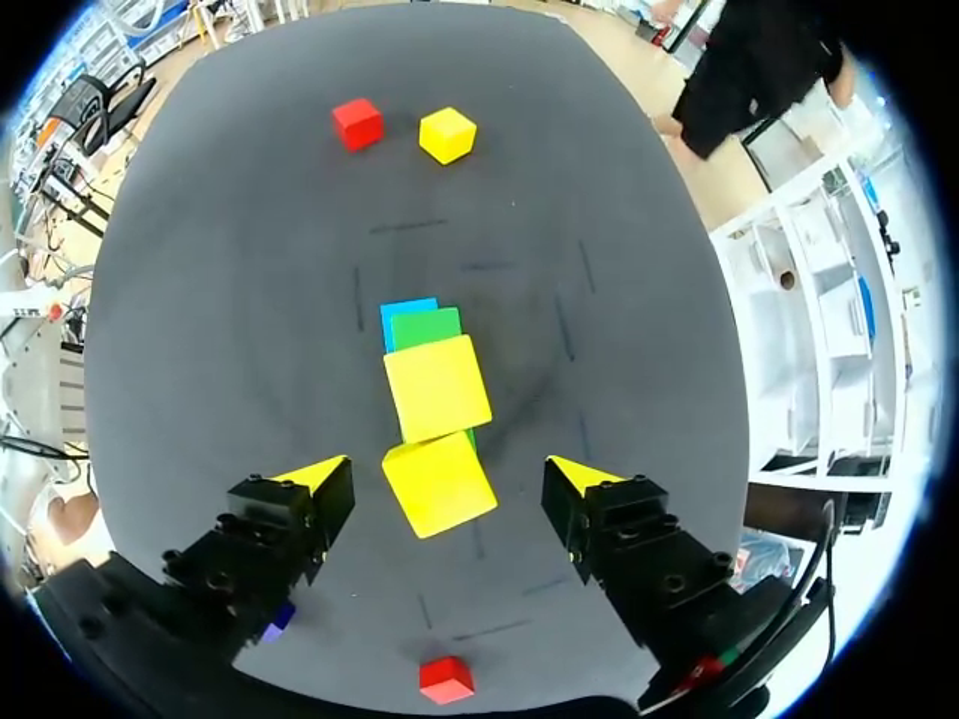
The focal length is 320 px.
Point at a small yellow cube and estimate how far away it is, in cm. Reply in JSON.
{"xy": [435, 378], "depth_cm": 10.2}
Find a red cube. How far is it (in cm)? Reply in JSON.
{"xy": [357, 120], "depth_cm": 18.3}
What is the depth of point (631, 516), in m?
0.069
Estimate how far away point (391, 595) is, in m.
0.164
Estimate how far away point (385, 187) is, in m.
0.208
